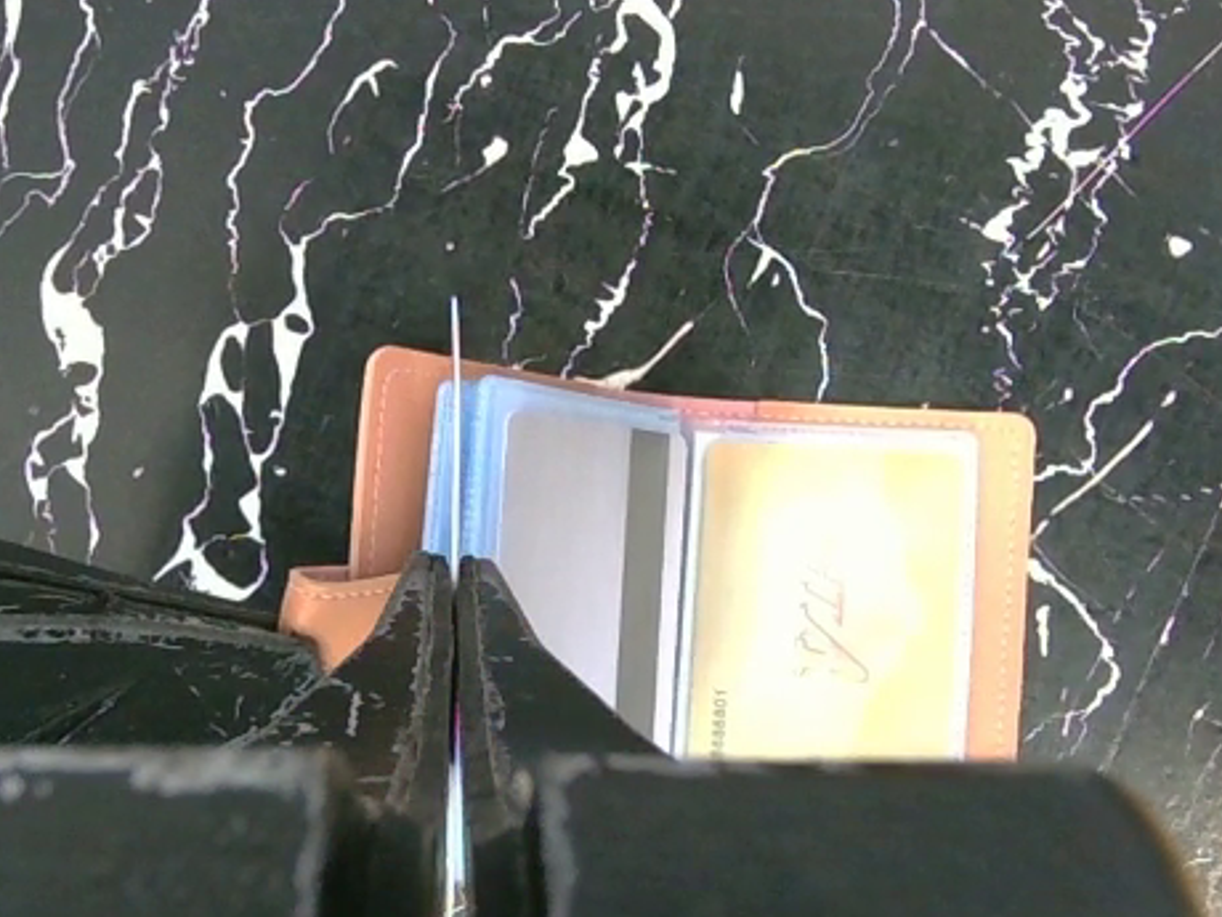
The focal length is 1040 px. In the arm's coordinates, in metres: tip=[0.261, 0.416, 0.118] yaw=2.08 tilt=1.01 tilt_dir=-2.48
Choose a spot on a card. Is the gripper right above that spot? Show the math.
Card: at (827, 604)
Going straight down, the gripper lands at: (535, 588)
Error right in the picture ≈ 0.058 m
Error up in the picture ≈ -0.004 m
Picture right, in the arm's axes = (cos(yaw), sin(yaw)) = (cos(2.08), sin(2.08)) = (-0.487, 0.873)
Picture up, in the arm's axes = (-sin(yaw), cos(yaw)) = (-0.873, -0.487)
Move = error right × picture right + error up × picture up = 0.058 × (-0.487, 0.873) + (-0.004) × (-0.873, -0.487) = (-0.025, 0.053) m
Target = tip + move = (0.261, 0.416) + (-0.025, 0.053) = (0.236, 0.469) m
Distance to move = √((-0.025)² + 0.053²) = 0.059 m
Lined up (within 0.02 m)? 0.059 ≥ 0.02, so no
